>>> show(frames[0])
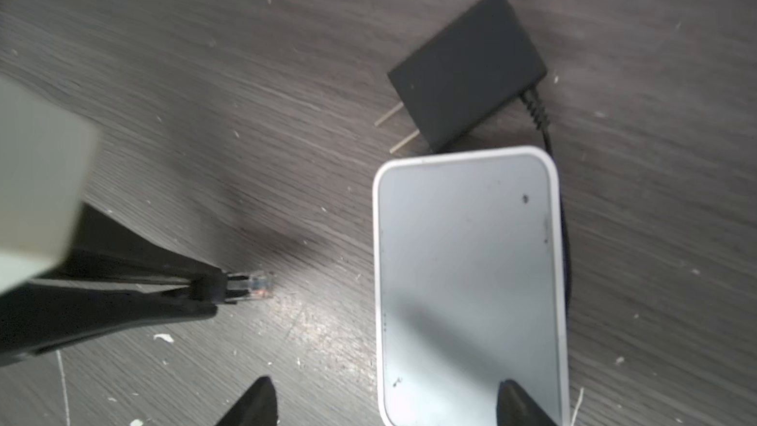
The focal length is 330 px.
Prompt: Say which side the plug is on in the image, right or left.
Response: left

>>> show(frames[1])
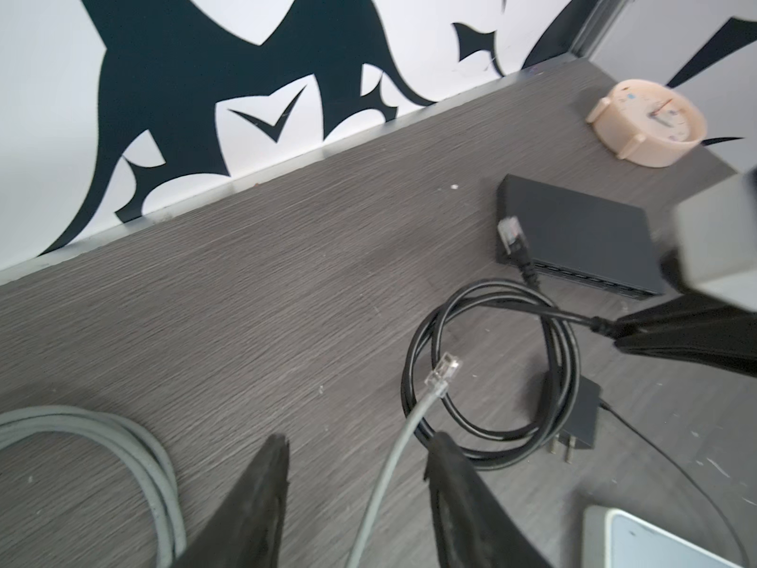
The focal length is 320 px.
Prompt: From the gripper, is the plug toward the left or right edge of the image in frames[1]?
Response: right

